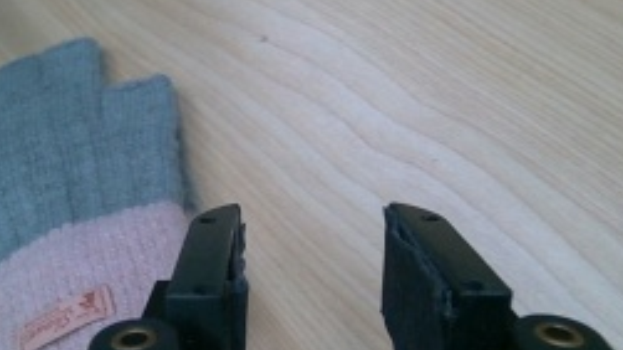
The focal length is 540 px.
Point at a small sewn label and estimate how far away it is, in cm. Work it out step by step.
Location: (85, 309)
Edges: (18, 341), (109, 297)
Apparent size = sqrt((109 - 18)**2 + (341 - 297)**2) = 101 px
Physical size ~ 3.0 cm
Distance from the camera = focal length * physical size / apparent size = 540 * 3.0 / 101 = 16.0 cm
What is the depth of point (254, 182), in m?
0.20
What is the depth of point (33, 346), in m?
0.15
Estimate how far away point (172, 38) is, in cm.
24.0
